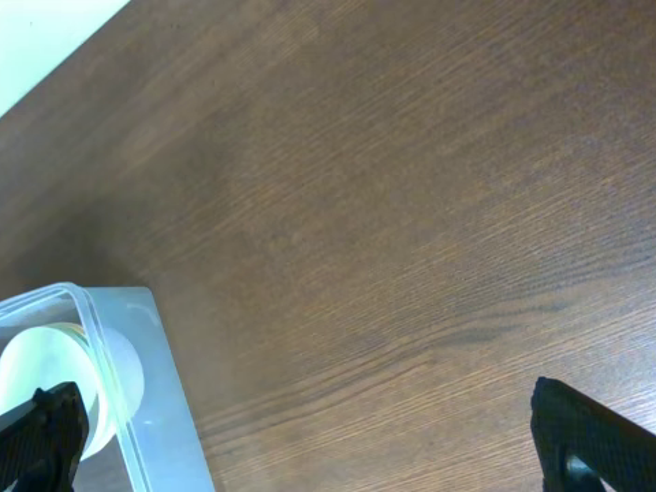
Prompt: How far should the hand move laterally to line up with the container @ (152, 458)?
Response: left 11.2cm

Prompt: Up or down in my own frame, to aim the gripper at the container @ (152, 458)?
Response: down

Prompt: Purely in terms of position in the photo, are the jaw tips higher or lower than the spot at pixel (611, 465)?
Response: higher

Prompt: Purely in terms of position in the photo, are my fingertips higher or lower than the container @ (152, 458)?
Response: higher

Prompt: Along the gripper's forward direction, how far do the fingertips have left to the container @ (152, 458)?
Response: about 16.6cm

